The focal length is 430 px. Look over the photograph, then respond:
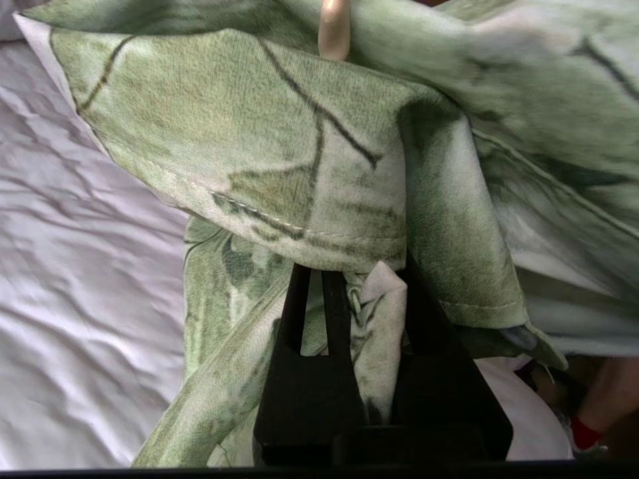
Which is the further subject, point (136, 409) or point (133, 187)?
point (133, 187)

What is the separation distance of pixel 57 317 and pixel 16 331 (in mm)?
34

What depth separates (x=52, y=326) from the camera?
0.377 meters

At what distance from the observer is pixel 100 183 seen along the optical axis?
0.549m

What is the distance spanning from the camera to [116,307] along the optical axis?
42.2 cm

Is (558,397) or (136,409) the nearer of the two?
(136,409)

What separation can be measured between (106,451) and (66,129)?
477 mm

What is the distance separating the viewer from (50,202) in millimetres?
489

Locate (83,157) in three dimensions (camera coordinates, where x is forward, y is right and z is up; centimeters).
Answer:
(57.6, -32.2, 11.2)

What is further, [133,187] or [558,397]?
[558,397]

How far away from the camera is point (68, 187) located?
52.2cm

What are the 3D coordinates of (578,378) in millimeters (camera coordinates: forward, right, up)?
(1478, 885, -478)

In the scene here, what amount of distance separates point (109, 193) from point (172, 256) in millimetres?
129

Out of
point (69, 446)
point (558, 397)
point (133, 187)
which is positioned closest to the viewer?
point (69, 446)

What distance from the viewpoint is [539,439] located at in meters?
0.521

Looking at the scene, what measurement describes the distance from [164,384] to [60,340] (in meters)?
0.099

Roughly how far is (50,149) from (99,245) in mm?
194

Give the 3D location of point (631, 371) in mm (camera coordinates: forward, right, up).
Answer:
(1105, 796, -338)

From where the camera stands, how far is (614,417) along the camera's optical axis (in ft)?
3.842

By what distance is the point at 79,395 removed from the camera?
343mm

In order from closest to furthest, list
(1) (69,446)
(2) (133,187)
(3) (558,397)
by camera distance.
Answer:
(1) (69,446), (2) (133,187), (3) (558,397)

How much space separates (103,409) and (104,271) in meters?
0.156

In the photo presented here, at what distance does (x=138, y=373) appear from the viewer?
1.250 ft
